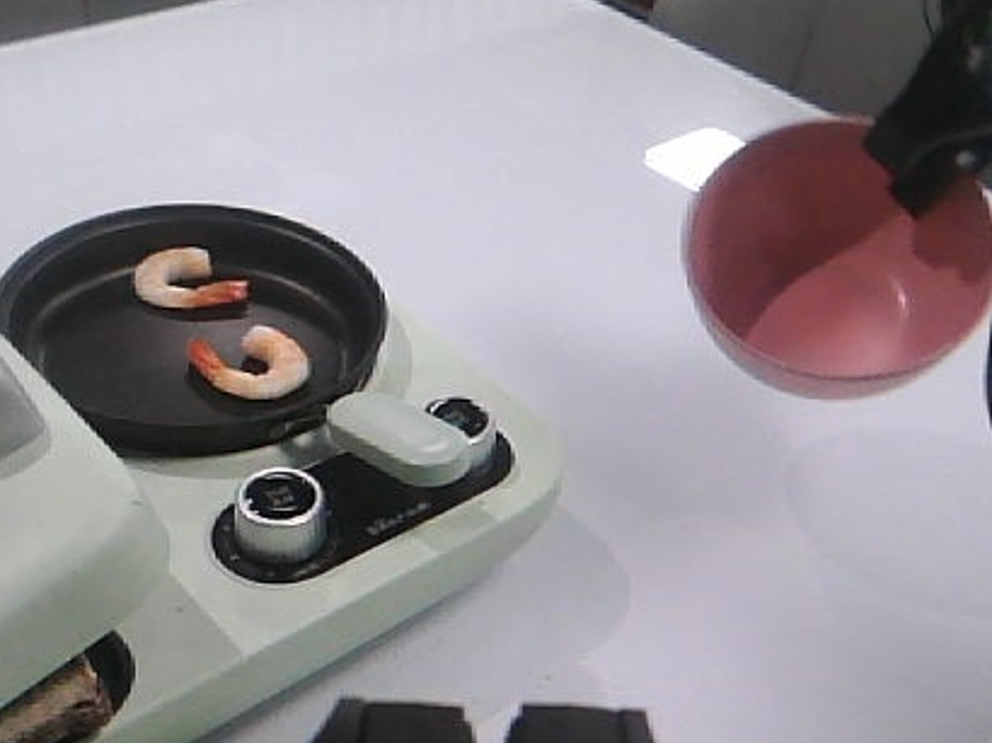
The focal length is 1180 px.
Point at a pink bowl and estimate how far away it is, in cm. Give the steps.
Location: (833, 294)
Endpoints: (703, 190), (966, 333)
Size in pixels = sqrt((966 - 703)^2 + (333 - 190)^2) = 299 px
True size ≈ 12.8 cm
Distance = focal length * true size / size in pixels = 1180 * 12.8 / 299 = 50.5 cm
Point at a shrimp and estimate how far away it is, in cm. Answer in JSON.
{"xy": [160, 272], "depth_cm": 56.1}
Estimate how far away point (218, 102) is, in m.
0.83
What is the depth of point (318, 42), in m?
0.92
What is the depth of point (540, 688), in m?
0.49
